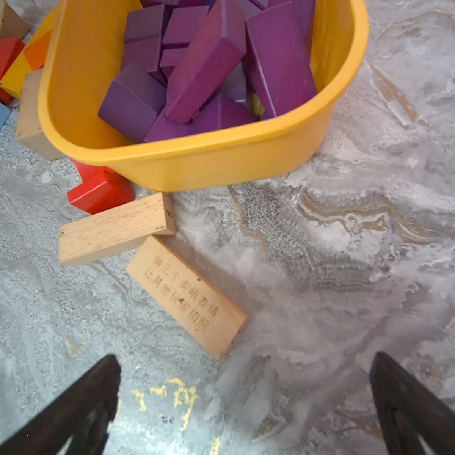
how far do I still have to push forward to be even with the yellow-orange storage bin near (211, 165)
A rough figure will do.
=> 7 cm
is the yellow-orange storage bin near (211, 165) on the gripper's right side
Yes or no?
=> no
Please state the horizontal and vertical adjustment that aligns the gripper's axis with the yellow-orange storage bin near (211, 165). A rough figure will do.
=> left by 2 cm, then up by 5 cm
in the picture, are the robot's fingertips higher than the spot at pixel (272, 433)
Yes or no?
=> yes
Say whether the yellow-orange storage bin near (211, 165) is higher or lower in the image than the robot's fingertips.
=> higher
